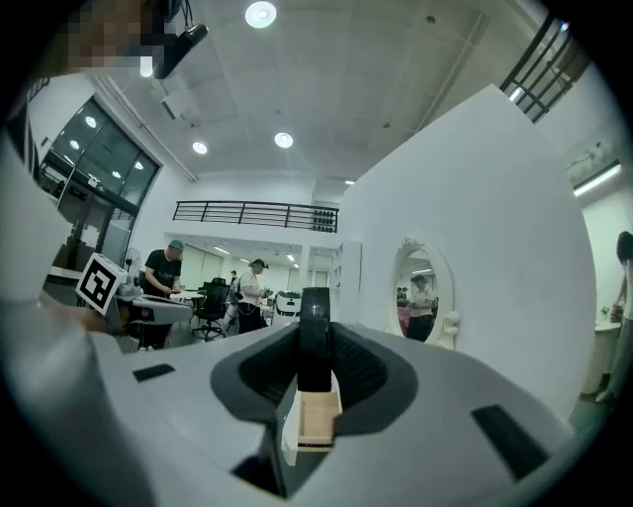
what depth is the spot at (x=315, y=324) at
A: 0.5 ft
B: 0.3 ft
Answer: B
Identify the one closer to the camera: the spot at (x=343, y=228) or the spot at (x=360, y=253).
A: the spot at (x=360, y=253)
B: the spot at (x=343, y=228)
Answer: A
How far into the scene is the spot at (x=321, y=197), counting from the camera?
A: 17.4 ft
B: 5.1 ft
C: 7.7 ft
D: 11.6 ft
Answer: A
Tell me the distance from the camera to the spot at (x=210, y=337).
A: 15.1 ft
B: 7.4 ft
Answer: B
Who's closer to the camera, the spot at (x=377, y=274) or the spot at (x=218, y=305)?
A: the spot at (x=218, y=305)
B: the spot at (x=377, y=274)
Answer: B
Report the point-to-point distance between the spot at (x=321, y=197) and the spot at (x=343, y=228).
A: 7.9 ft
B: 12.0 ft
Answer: A
